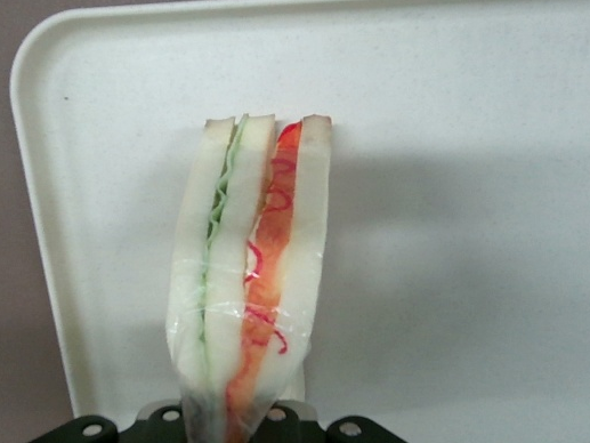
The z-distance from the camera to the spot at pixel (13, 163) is 19.6 cm.
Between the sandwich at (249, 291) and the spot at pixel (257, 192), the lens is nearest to the sandwich at (249, 291).
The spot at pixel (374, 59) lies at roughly 18.6 cm from the camera.
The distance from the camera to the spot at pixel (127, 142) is 19.0 cm.
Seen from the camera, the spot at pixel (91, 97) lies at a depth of 18.6 cm.
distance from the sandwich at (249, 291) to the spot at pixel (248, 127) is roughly 6.9 cm
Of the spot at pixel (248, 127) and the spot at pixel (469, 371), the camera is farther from the spot at pixel (469, 371).
